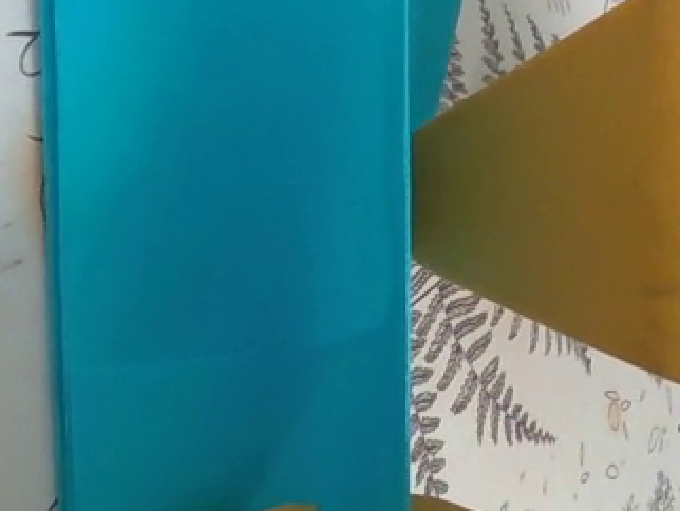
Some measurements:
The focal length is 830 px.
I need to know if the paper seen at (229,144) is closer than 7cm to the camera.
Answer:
No.
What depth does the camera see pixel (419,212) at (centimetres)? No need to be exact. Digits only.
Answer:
9
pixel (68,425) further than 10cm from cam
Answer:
No.
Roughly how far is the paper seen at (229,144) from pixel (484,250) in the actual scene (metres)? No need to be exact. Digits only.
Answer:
0.04
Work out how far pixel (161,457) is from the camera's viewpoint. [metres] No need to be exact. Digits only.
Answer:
0.09
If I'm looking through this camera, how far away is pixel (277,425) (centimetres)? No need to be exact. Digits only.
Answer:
10
